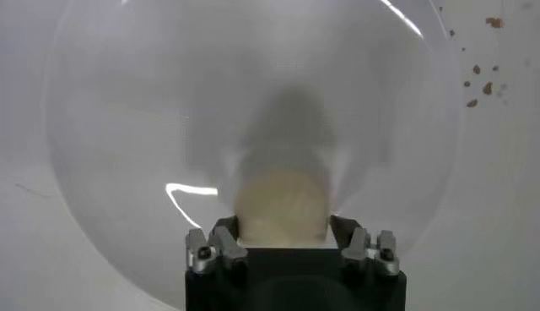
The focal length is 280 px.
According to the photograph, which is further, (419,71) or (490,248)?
(490,248)

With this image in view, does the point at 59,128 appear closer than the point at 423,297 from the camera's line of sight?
Yes

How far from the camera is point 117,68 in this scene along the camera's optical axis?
212 mm

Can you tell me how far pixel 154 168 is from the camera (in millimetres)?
228

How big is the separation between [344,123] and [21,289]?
12.13 inches

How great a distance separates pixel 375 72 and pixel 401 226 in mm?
136

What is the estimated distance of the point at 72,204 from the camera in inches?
8.30

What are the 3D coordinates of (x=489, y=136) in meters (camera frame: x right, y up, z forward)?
(0.196, 0.018, 0.248)

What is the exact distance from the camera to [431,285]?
262 millimetres

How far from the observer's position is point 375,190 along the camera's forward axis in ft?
0.792

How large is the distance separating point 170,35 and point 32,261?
221 millimetres

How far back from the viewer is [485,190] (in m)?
0.254

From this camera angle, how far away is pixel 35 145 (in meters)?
0.222

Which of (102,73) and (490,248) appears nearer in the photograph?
(102,73)

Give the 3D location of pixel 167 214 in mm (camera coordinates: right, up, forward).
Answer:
(-89, -48, 232)

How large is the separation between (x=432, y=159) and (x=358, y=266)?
0.449 ft

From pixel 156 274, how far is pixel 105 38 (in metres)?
0.190

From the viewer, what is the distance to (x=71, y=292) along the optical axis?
238mm

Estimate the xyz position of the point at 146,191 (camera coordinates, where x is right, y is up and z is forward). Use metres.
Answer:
(-0.105, -0.029, 0.228)

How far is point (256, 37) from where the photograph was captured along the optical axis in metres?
0.219

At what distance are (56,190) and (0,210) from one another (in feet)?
0.153
